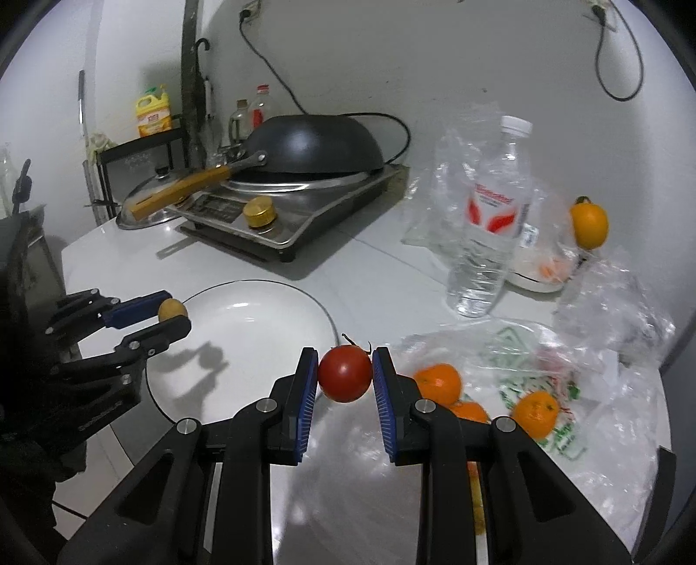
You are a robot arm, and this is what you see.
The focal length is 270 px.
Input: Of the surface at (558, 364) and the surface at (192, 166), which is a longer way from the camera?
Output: surface at (192, 166)
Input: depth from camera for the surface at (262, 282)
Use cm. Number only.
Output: 28.0
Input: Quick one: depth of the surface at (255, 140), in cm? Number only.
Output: 42.6
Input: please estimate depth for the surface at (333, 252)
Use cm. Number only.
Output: 39.5
